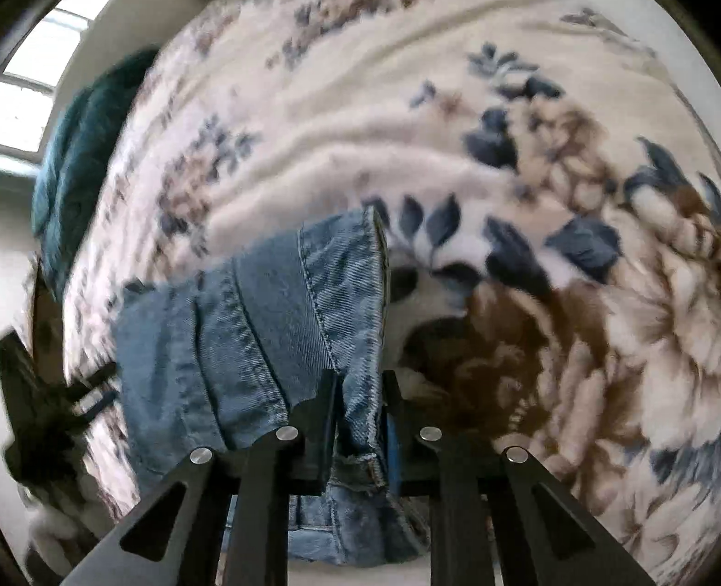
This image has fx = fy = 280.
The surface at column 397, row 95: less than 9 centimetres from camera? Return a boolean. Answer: False
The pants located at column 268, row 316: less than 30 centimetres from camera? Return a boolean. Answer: True
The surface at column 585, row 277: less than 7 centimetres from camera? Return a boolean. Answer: False
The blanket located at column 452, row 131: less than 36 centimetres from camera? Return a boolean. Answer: True
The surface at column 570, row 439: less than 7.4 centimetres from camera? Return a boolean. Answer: False
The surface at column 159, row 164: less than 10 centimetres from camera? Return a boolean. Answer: False
